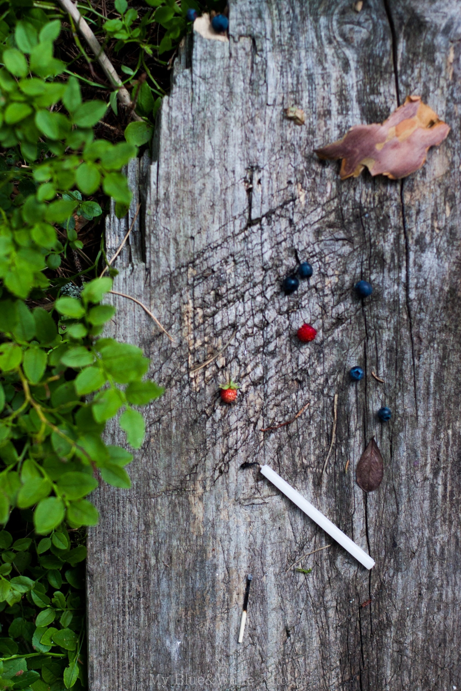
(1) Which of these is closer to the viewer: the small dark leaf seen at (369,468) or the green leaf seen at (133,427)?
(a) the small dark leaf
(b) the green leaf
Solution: b
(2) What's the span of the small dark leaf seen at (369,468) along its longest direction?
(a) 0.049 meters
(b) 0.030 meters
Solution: b
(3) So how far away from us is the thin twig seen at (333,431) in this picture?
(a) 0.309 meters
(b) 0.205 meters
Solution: a
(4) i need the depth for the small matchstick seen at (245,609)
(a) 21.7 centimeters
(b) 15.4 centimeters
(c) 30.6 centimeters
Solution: c
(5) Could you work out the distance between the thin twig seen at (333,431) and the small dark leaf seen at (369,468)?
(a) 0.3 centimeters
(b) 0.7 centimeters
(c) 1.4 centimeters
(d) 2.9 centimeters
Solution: d
